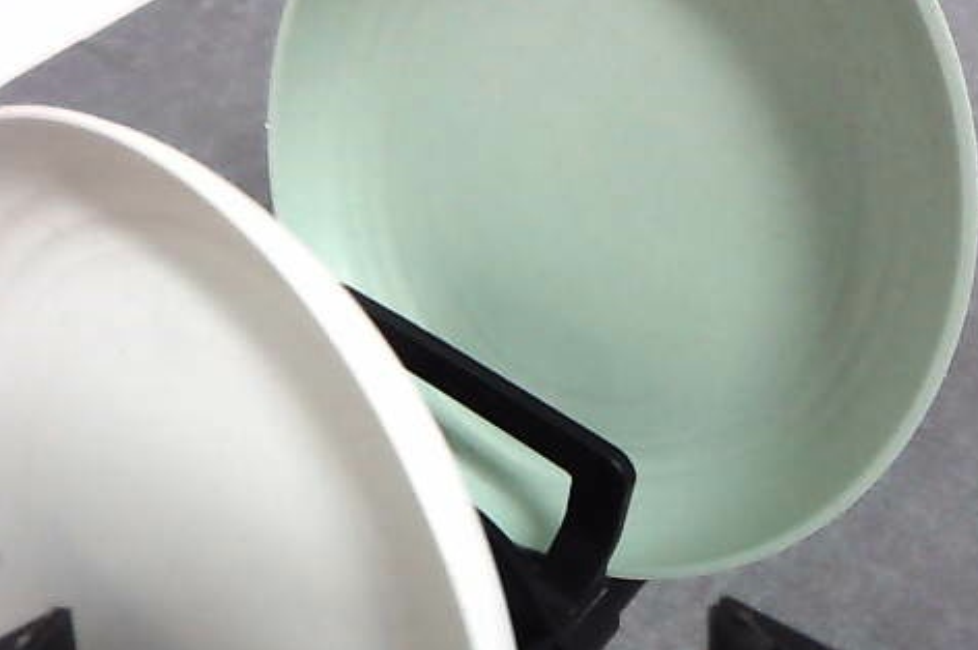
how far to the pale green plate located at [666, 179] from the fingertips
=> Looks like 15.3 centimeters.
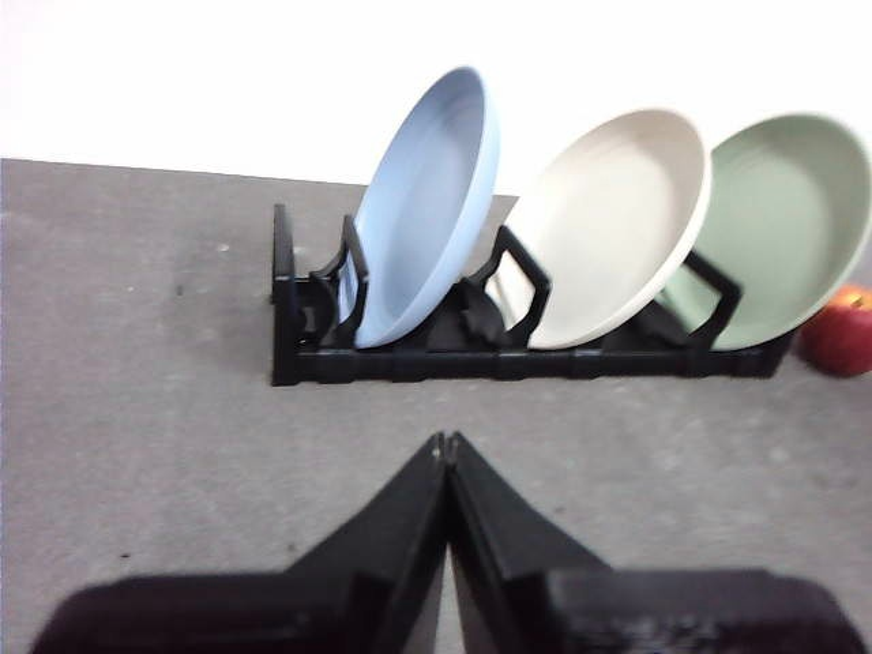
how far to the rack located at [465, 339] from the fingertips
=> Looks like 34.5 centimeters.
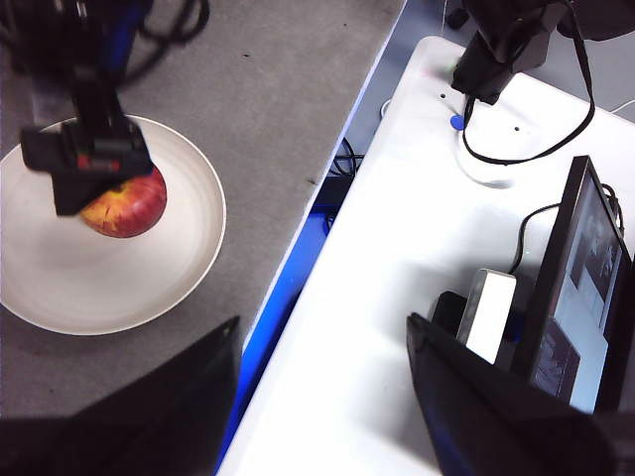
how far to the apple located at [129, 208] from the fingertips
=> Looks like 28.3 centimeters.
